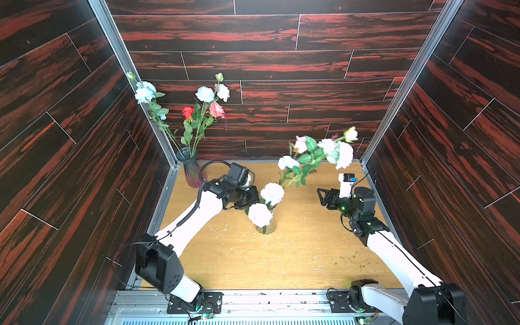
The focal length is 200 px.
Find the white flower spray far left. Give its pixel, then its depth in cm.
(145, 92), 80.7 cm
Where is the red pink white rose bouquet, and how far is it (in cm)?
(207, 107), 85.9 cm
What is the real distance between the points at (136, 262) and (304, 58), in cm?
88.1
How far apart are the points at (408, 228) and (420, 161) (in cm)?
31.0
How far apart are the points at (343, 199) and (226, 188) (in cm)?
42.8
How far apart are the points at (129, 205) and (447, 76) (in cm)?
132.2
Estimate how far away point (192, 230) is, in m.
0.484
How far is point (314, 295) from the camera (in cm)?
78.4
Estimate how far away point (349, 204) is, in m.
0.696
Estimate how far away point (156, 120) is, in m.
0.858
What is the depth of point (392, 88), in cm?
91.0
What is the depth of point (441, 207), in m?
0.725
